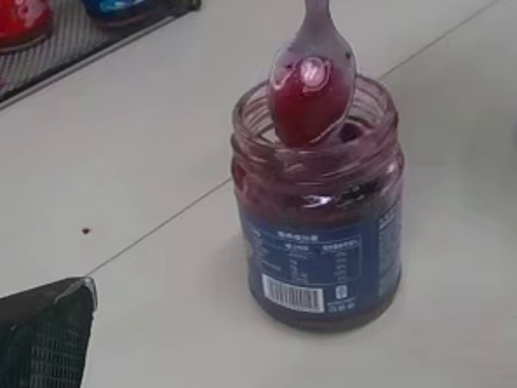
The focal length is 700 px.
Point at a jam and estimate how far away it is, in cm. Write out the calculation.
Pixel: (319, 207)
Edges: (240, 213), (400, 199)
Span in the image = √((400 - 240)² + (213 - 199)²) = 161 px
True span ≈ 5.3 cm
Distance from the camera = focal length × true span / span in the image = 700 × 5.3 / 161 = 23.0 cm
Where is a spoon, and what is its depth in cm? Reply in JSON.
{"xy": [312, 82], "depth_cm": 20.5}
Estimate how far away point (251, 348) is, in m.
0.26
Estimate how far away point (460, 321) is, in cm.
25.6
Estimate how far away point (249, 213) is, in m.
0.23
